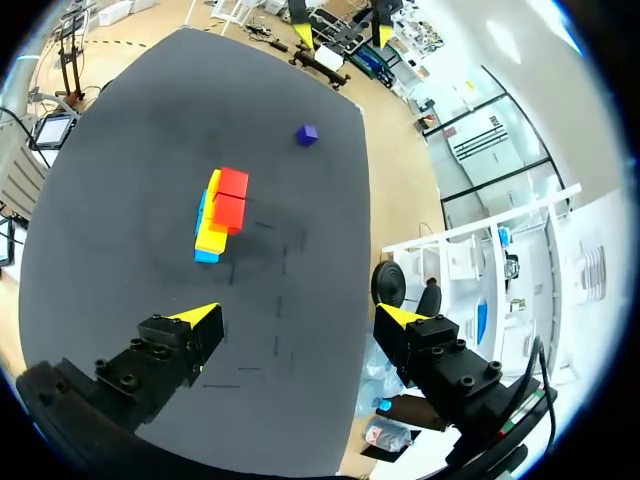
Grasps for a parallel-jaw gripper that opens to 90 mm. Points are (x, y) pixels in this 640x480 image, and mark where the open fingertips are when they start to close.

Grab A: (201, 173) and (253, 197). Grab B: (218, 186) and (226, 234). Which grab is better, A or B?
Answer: A

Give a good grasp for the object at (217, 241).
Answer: [[197, 203], [245, 215]]

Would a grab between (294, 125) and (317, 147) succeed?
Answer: Yes

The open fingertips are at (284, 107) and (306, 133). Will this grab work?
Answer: No

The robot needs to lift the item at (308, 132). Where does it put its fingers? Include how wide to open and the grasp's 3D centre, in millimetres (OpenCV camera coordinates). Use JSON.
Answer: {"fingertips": [[294, 123], [316, 151]], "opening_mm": 84, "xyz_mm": [0, -213, 438]}

